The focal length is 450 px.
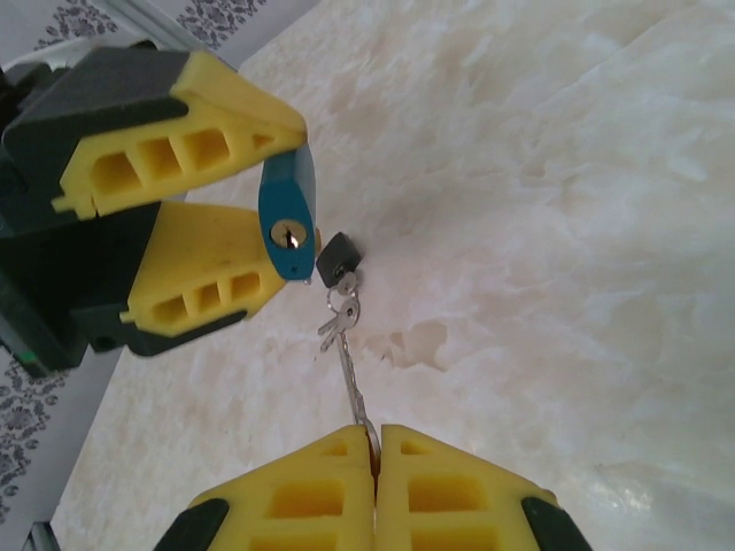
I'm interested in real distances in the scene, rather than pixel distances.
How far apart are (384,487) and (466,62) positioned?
12.16 inches

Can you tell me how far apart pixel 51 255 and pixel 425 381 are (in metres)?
0.170

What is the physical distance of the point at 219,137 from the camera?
4.78 inches

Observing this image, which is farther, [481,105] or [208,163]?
[481,105]

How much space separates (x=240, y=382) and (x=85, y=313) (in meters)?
0.242

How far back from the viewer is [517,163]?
0.244 meters

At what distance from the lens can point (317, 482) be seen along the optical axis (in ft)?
0.231

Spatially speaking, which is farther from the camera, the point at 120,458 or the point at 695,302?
the point at 120,458

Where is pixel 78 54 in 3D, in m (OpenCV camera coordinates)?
(-0.108, -0.084, 0.167)

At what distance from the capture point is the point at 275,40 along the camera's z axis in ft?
2.143

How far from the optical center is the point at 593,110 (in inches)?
8.74

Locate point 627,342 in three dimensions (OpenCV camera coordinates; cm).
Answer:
(9.9, 2.4, 17.2)

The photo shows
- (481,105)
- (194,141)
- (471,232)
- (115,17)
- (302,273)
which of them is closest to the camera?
(194,141)

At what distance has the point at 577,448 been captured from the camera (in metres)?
0.170

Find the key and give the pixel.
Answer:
[351,385]

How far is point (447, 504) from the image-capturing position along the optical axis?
73 mm

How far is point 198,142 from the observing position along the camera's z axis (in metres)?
0.118

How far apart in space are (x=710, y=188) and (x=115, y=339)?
0.219 meters
